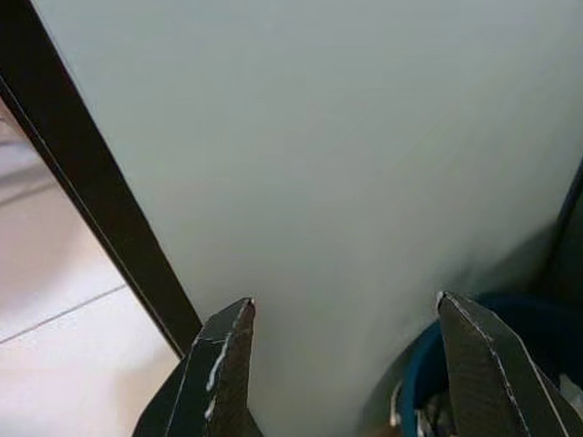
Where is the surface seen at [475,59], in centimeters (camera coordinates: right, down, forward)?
(12.6, -10.8, 33.3)

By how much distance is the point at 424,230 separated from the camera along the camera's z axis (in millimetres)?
453

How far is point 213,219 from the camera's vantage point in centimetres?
30.9

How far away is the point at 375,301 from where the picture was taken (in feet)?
1.617

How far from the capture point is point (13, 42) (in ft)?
0.649

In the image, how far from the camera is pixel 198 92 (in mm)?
246

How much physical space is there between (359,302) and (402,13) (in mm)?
282

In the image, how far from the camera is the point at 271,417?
21.52 inches

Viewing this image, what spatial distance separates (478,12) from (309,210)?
16.7cm

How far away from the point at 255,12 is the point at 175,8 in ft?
0.126

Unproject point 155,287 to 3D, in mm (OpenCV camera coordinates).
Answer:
(-90, 46, 327)

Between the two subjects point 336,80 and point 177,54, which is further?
point 336,80

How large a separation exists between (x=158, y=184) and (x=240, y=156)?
49 mm

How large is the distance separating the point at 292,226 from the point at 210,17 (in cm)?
16.5

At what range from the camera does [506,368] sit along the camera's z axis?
7.9cm

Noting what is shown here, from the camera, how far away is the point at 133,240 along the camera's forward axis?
293mm

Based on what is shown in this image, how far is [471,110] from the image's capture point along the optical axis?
0.369 m

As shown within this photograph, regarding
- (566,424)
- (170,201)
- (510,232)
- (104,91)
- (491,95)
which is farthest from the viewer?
(510,232)

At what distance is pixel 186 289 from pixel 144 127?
13.4cm

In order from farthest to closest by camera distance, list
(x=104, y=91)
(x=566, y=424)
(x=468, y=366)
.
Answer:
(x=104, y=91)
(x=468, y=366)
(x=566, y=424)

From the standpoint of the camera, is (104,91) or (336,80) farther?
(336,80)

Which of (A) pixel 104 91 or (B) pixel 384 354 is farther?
(B) pixel 384 354

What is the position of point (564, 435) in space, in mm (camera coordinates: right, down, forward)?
(39, 31, 68)
